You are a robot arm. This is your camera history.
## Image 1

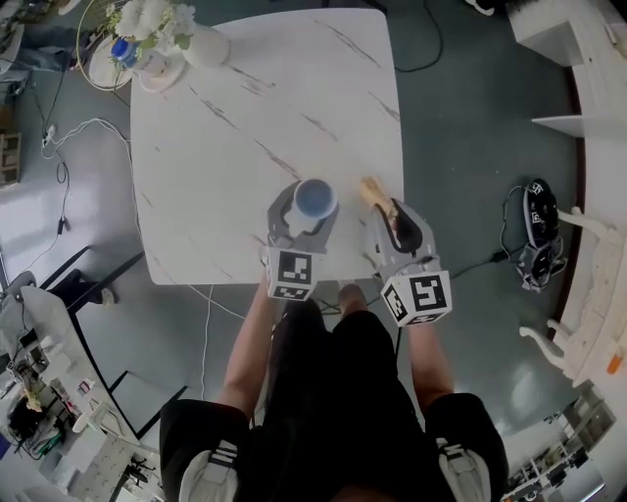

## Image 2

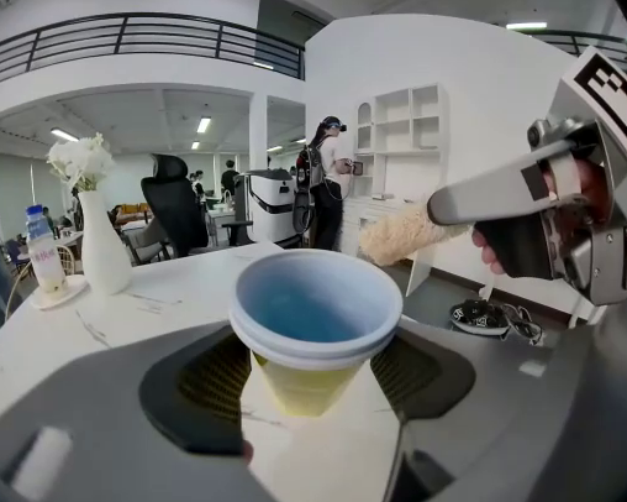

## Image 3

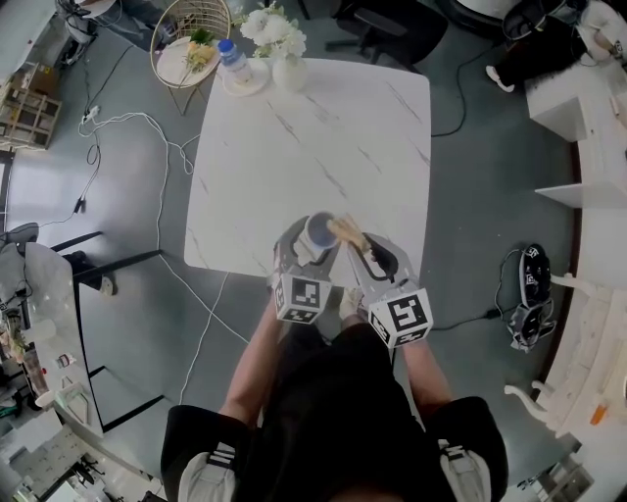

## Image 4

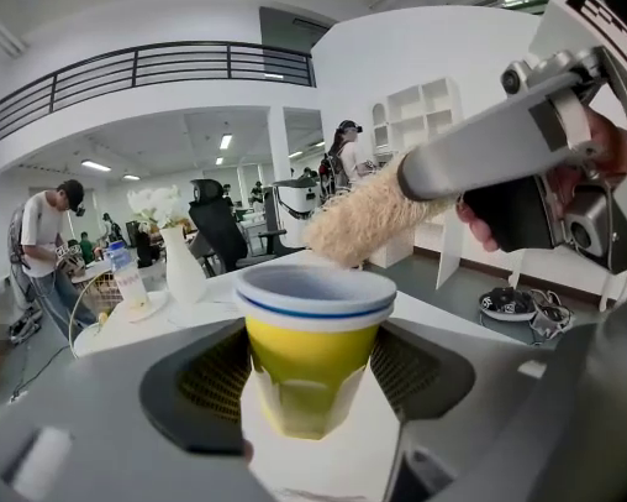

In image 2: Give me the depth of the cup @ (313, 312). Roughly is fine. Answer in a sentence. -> The distance from the camera to the cup @ (313, 312) is 0.1m.
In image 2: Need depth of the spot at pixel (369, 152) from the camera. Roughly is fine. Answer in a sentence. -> From the lens, the spot at pixel (369, 152) is about 1.8m away.
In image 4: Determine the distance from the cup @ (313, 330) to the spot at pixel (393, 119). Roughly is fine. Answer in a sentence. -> The cup @ (313, 330) and the spot at pixel (393, 119) are 2.3m apart.
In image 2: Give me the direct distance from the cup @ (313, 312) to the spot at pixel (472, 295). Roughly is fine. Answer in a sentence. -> The estimated distance from the spot at pixel (472, 295) to the cup @ (313, 312) is 2.1m.
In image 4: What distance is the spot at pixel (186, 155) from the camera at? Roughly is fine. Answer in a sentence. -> Relative to the camera, the spot at pixel (186, 155) sits at a depth of 3.9m.
